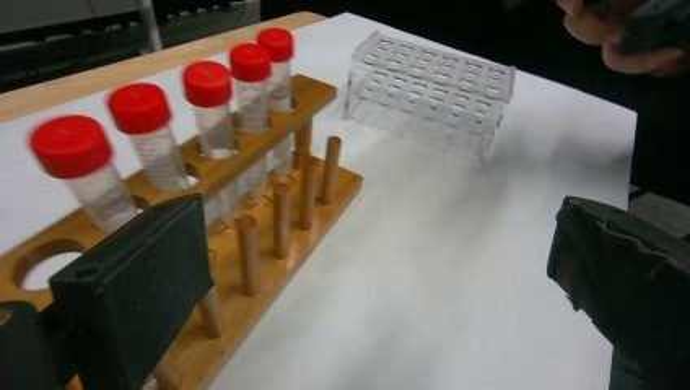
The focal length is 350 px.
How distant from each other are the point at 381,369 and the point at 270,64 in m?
0.176

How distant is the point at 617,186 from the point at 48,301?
44.5 centimetres

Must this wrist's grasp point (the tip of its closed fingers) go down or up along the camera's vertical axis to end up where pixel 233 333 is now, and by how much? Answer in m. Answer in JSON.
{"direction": "down", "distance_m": 0.066}

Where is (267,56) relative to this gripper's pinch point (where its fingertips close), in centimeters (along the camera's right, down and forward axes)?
(-4.8, -7.7, 6.1)

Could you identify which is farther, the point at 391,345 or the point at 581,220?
the point at 391,345

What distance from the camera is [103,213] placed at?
5.19 inches

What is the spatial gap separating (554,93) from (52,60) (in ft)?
6.682

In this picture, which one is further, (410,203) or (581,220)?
(410,203)

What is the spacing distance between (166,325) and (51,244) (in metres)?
0.100

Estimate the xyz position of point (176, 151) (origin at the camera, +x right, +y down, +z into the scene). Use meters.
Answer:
(-0.074, -0.019, 0.155)

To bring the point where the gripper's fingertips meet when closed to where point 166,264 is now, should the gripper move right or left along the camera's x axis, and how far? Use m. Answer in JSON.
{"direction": "left", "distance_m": 0.045}

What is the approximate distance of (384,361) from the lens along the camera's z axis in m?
0.202

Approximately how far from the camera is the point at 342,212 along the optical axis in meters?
0.283

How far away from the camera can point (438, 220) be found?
0.957ft

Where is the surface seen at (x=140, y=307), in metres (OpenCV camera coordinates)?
(-0.037, 0.020, 0.063)

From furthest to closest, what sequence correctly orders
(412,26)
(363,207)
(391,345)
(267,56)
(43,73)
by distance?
(43,73) → (412,26) → (363,207) → (391,345) → (267,56)

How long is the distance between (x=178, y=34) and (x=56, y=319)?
231.6cm

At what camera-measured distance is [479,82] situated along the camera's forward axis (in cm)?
33.6

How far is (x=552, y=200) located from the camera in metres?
0.326

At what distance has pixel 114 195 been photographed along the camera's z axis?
130mm

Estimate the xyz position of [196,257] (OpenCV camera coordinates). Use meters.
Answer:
(-0.034, 0.014, 0.081)

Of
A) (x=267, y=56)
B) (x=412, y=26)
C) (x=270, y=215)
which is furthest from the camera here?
(x=412, y=26)

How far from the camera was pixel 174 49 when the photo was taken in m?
0.512

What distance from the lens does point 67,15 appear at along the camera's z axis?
139.4 cm

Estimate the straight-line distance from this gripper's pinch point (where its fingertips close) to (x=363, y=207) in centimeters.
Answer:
17.9

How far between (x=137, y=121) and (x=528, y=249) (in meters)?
0.275

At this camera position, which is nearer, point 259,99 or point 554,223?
point 259,99
